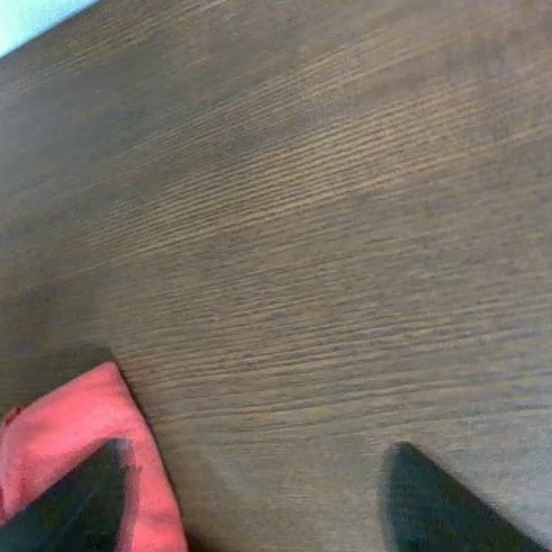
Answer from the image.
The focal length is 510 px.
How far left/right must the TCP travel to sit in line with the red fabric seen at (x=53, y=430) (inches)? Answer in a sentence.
Measured left/right from the fingertips, the red fabric seen at (x=53, y=430) sits 4.4in left.
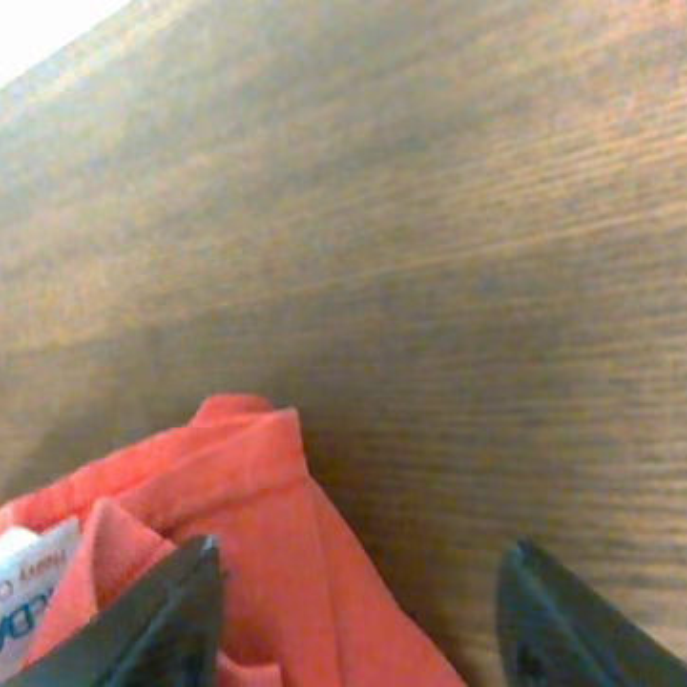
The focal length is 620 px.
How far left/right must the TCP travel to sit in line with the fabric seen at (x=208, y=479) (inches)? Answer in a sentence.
Measured left/right from the fingertips, the fabric seen at (x=208, y=479) sits 1.3in left.
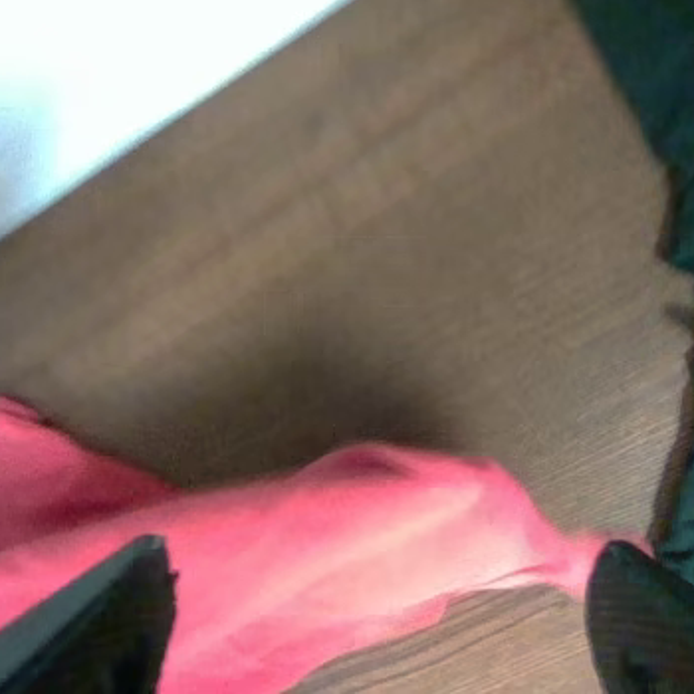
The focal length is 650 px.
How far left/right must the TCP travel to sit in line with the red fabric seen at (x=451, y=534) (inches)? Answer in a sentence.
Measured left/right from the fingertips, the red fabric seen at (x=451, y=534) sits 1.4in right.
